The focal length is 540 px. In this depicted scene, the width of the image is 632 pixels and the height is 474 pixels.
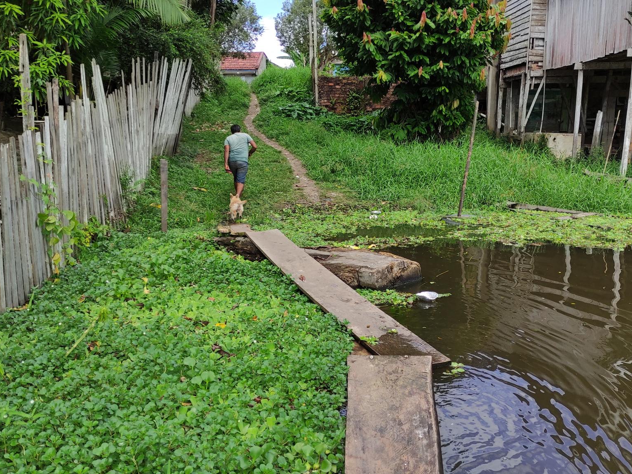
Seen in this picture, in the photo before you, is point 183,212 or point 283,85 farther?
point 283,85

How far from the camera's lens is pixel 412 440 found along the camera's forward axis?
2.93 meters

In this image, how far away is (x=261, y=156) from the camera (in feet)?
45.6

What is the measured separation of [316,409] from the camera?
10.4ft

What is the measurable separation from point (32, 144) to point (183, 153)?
8.26 m

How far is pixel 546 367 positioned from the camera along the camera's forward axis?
13.5 feet

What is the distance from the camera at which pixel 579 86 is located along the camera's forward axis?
1354 cm

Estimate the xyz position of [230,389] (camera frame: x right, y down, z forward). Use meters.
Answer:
(-0.51, 0.92, 3.27)

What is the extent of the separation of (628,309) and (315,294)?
10.3ft

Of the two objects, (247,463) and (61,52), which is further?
(61,52)

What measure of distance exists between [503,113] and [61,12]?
15927 mm

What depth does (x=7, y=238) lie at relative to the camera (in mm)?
4067

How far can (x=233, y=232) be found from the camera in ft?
25.0

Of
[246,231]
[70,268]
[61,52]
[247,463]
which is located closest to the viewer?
[247,463]

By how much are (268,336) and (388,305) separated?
1858 millimetres

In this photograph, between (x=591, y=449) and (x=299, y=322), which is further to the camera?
(x=299, y=322)

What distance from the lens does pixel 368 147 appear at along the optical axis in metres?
13.3

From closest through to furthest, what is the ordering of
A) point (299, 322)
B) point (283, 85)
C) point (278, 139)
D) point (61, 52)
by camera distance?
point (299, 322) < point (61, 52) < point (278, 139) < point (283, 85)

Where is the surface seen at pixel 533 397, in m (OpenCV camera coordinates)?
(1.52, 1.12, 3.70)

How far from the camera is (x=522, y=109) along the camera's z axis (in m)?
16.6

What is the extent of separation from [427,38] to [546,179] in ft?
15.6

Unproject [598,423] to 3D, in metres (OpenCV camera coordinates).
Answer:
(1.80, 1.19, 3.35)

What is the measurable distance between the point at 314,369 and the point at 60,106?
3484 mm
